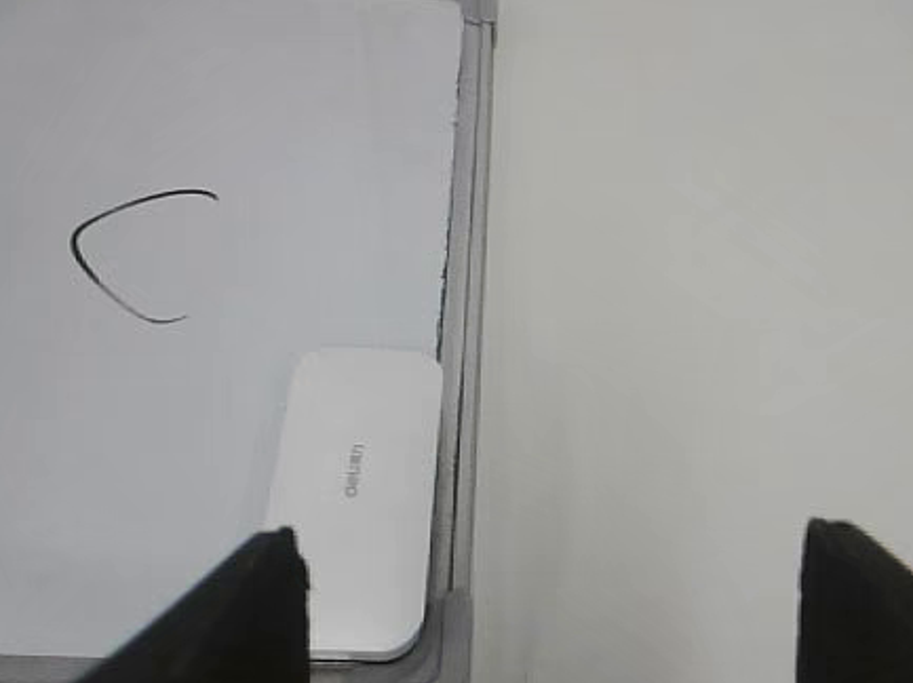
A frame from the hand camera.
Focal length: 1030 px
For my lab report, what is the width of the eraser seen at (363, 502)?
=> 6.0 centimetres.
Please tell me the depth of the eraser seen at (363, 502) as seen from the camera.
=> 39.0 centimetres.
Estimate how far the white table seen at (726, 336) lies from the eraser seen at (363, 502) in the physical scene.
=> 19.9 centimetres.
